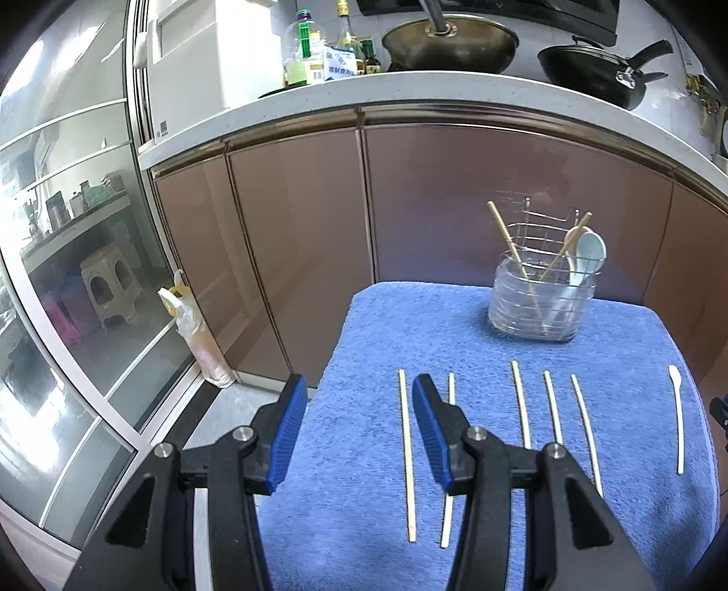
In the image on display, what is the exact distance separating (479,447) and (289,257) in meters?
0.511

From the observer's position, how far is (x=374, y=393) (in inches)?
11.95

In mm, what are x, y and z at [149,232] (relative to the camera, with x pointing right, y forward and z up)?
(-722, 730, 252)

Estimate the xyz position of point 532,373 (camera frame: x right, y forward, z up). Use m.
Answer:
(0.210, 0.289, -0.082)

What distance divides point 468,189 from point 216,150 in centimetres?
45.5

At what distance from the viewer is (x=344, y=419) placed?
28.0 centimetres

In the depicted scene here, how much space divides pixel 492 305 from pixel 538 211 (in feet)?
0.567

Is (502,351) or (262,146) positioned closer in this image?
(502,351)

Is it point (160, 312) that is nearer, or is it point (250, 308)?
point (250, 308)

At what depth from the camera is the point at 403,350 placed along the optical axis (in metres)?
0.354

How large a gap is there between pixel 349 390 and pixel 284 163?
0.371 metres

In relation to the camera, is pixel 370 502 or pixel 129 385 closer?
pixel 370 502

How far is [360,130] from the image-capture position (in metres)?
0.355

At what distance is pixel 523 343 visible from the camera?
0.331 metres

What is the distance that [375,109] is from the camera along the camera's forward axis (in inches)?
12.91

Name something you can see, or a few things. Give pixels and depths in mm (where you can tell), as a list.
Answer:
- white counter [410, 91]: 295 mm
- clear wire utensil holder [544, 298]
- blue towel [455, 328]: 374 mm

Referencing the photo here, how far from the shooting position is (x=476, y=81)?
25.8cm

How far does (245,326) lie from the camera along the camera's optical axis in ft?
2.309
